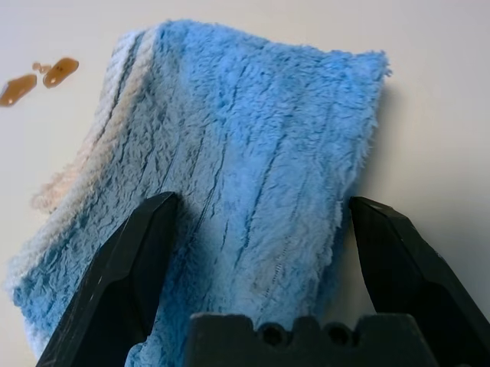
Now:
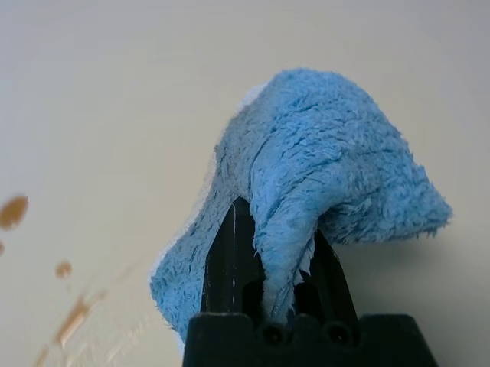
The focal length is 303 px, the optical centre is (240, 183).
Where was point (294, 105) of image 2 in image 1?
moved
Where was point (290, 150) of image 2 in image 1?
moved
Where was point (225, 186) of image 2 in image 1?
moved
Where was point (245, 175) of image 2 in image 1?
moved
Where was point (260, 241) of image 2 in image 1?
moved
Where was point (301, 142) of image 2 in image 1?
moved
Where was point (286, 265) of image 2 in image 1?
moved
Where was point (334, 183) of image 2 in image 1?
moved
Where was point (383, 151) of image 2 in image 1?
moved
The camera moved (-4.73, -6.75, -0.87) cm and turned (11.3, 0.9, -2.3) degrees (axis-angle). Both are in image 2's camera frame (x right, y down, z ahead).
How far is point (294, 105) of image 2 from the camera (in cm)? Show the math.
Same point in image 1: it moved, so can't triangulate
Depth by eye ≈ 10.1 cm
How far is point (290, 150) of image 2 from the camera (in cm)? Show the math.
Same point in image 1: it moved, so can't triangulate
Depth by eye ≈ 9.5 cm
